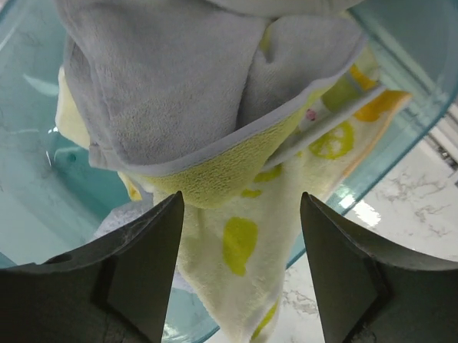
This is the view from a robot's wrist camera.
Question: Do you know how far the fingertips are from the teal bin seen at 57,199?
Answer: The teal bin seen at 57,199 is 23.8 cm away.

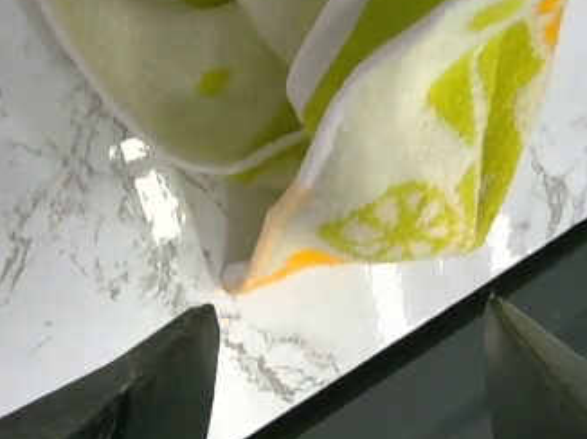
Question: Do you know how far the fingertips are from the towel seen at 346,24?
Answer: The towel seen at 346,24 is 6.1 cm away.

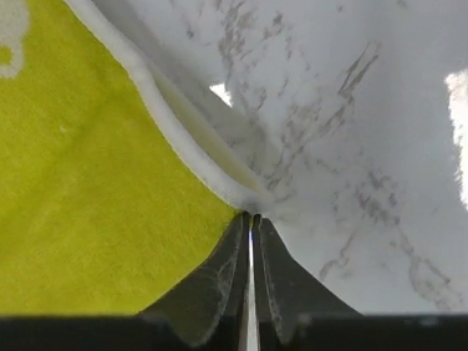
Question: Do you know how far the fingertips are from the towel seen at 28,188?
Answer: The towel seen at 28,188 is 8.7 cm away.

